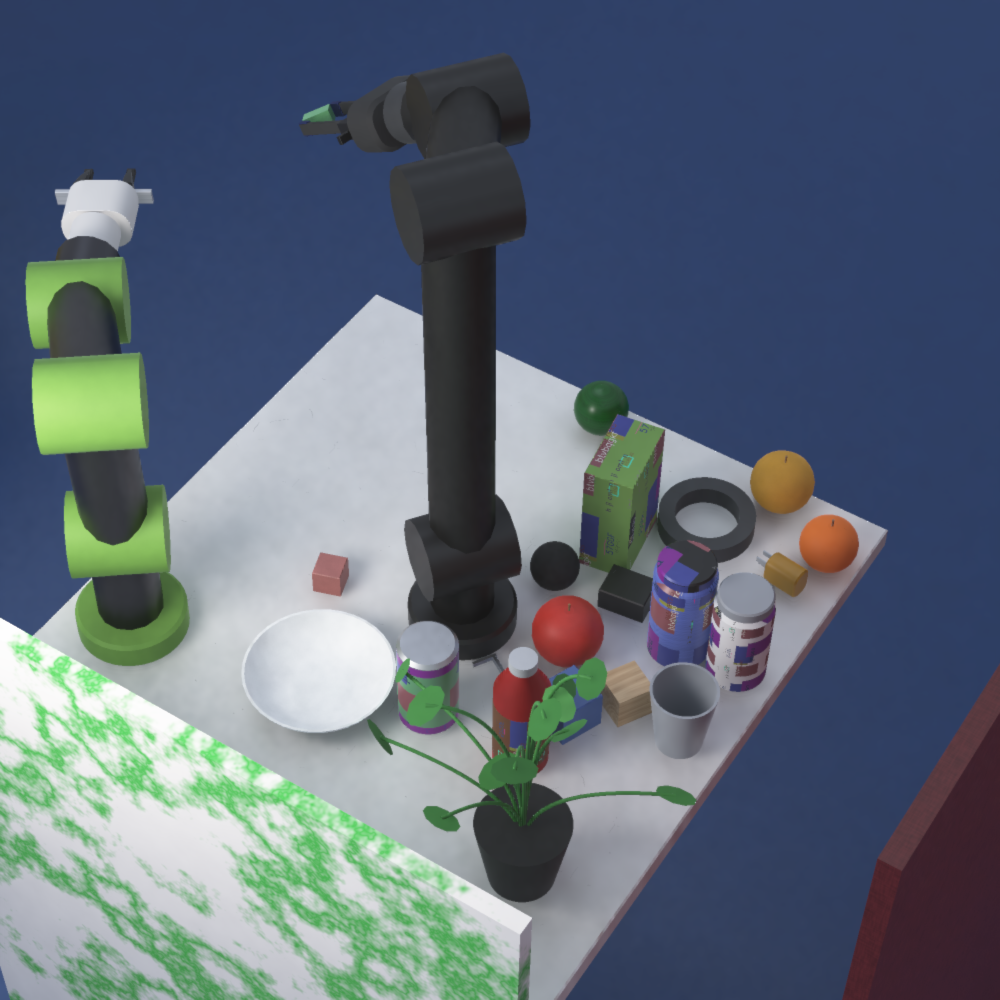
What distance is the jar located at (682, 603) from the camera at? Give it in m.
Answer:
2.40 metres
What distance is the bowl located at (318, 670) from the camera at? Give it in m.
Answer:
2.48 metres
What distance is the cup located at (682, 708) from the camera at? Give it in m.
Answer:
2.43 metres
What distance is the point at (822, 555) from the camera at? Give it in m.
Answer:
2.55 metres
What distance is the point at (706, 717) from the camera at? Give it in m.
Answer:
2.35 metres
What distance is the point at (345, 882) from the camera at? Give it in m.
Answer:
2.10 metres
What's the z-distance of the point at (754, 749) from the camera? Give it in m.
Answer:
3.33 metres
